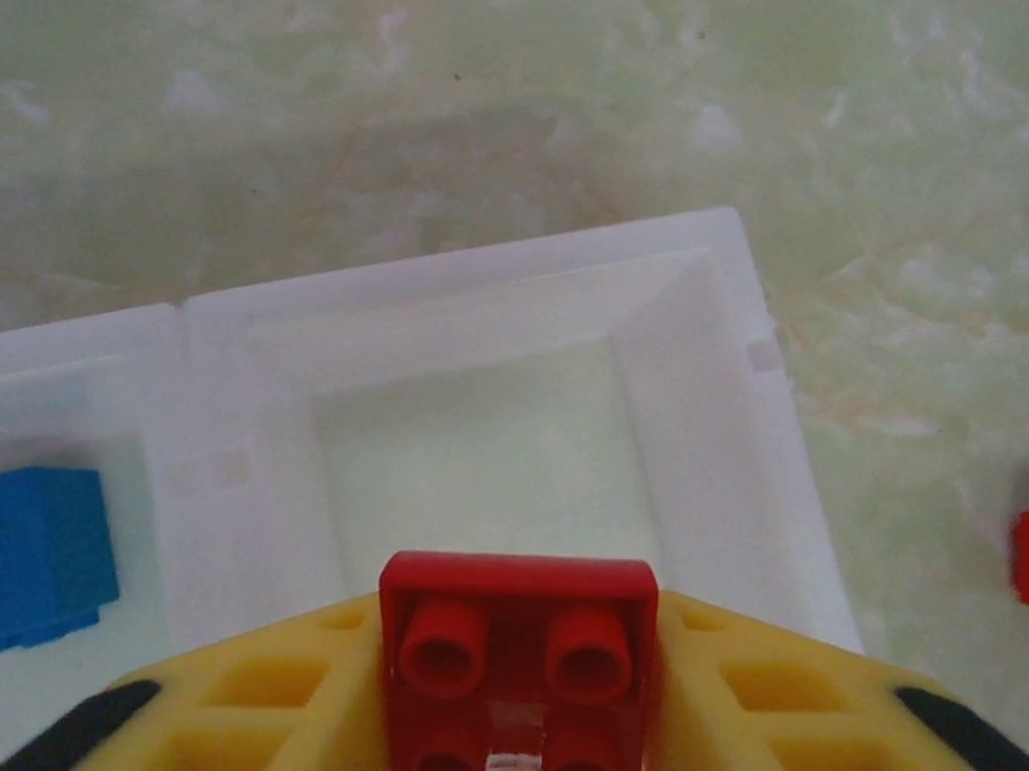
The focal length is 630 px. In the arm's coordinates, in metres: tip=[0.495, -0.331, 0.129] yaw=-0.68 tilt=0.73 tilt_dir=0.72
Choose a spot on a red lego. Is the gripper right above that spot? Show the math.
Red lego: at (520, 640)
Where the gripper would land: (521, 582)
Error right in the picture ~ -0.003 m
Error up in the picture ~ -0.004 m
Picture right, in the arm's axes = (cos(yaw), sin(yaw)) = (cos(-0.68), sin(-0.68)) = (0.778, -0.629)
Picture up, in the arm's axes = (-sin(yaw), cos(yaw)) = (0.629, 0.778)
Move = error right * picture right + error up * picture up = -0.003 * (0.778, -0.629) + (-0.004) * (0.629, 0.778) = (-0.005, -0.001) m
Goal = tip + move = (0.495, -0.331) + (-0.005, -0.001) = (0.490, -0.332) m
Distance to move = sqrt((-0.005)**2 + (-0.001)**2) = 0.005 m
Lined up (within 0.02 m)? 0.005 < 0.02, so yes
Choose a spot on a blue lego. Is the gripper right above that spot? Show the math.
Blue lego: at (53, 554)
Where the gripper would land: (521, 582)
Error right in the picture ~ -0.106 m
Error up in the picture ~ -0.001 m
Picture right, in the arm's axes = (cos(yaw), sin(yaw)) = (cos(-0.68), sin(-0.68)) = (0.778, -0.629)
Picture up, in the arm's axes = (-sin(yaw), cos(yaw)) = (0.629, 0.778)
Move = error right * picture right + error up * picture up = -0.106 * (0.778, -0.629) + (-0.001) * (0.629, 0.778) = (-0.083, 0.066) m
Goal = tip + move = (0.495, -0.331) + (-0.083, 0.066) = (0.412, -0.265) m
Distance to move = sqrt((-0.083)**2 + 0.066**2) = 0.106 m
Lined up (within 0.02 m)? 0.106 >= 0.02, so no
